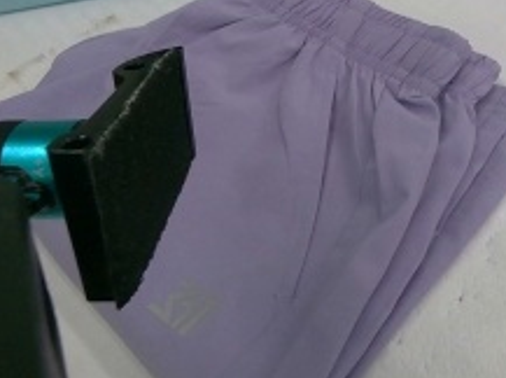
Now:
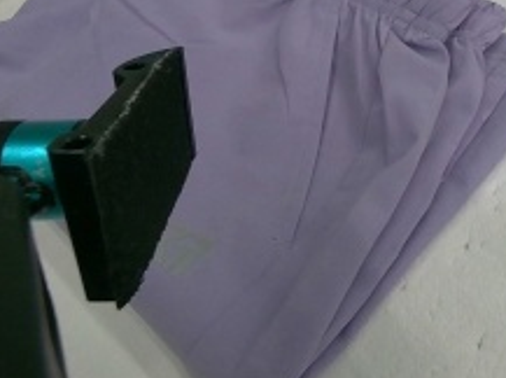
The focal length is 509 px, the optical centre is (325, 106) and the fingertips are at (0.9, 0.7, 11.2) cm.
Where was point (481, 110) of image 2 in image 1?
[472, 163]
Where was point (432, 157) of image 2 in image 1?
[425, 212]
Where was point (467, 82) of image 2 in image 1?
[458, 137]
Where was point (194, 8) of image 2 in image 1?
[202, 72]
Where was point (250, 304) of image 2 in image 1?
[252, 360]
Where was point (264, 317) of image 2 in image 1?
[265, 373]
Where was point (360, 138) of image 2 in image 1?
[356, 196]
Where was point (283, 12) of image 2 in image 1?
[284, 73]
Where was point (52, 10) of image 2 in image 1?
[72, 78]
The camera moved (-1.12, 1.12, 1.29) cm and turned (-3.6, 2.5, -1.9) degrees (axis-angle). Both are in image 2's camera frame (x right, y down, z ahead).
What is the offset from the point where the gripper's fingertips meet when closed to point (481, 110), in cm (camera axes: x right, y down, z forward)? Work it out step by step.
Same point in image 1: (472, 163)
Lens distortion: small
With the camera's turn undone = (472, 163) rotated by (3.6, -2.5, 1.9) degrees = (446, 135)
Shift in x = 446 - 481 = -35 px
Pixels from centre = 446 - 325 = 121 px
Depth = (focal length · move right - pixels from centre · move ahead) / shift = (509 · (-1.12) - 121 · 1.29) / (-35) = (-570.08 - 156.09) / (-35) = -726.17 / (-35) = 20.7 cm
Right of the camera = (x - centre x) · depth / focal length = (481 - 325) · 20.7 / 509 = 6.3 cm
Down from the camera = (y - centre y) · depth / focal length = (110 - 106) · 20.7 / 509 = 0.2 cm
From the fingertips = (right, down, depth) - fingertips = (6.3, 0.2, 20.7) - (0.9, 0.7, 11.2) = (5.4, -0.5, 9.5) cm
Between the fingers? no
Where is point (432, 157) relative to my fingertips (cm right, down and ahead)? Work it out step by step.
Same point in image 1: (425, 212)
Lens distortion: small
With the camera's turn undone = (425, 212) rotated by (3.6, -2.5, 1.9) degrees = (398, 181)
Shift in x = 398 - 432 = -34 px
Pixels from centre = 398 - 325 = 73 px
Depth = (focal length · move right - pixels from centre · move ahead) / shift = (509 · (-1.12) - 73 · 1.29) / (-34) = (-570.08 - 94.17) / (-34) = -664.25 / (-34) = 19.5 cm
Right of the camera = (x - centre x) · depth / focal length = (432 - 325) · 19.5 / 509 = 4.1 cm
Down from the camera = (y - centre y) · depth / focal length = (157 - 106) · 19.5 / 509 = 2.0 cm
From the fingertips = (right, down, depth) - fingertips = (4.1, 2.0, 19.5) - (0.9, 0.7, 11.2) = (3.2, 1.3, 8.3) cm
Between the fingers? no
